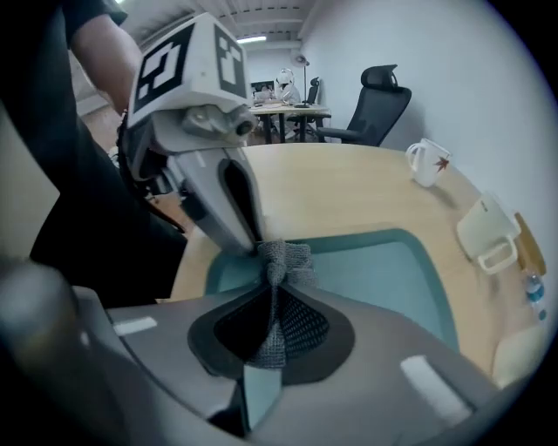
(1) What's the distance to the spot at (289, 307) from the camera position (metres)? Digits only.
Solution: 0.085
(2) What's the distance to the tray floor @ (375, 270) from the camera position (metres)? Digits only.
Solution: 0.116
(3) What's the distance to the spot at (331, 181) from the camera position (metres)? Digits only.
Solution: 0.215
